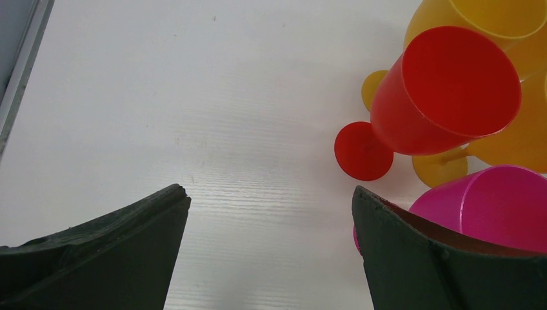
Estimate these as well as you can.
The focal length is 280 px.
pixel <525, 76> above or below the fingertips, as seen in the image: above
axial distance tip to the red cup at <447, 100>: 9.4 cm
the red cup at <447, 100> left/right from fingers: right: 13.8 cm
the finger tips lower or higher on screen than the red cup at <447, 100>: lower
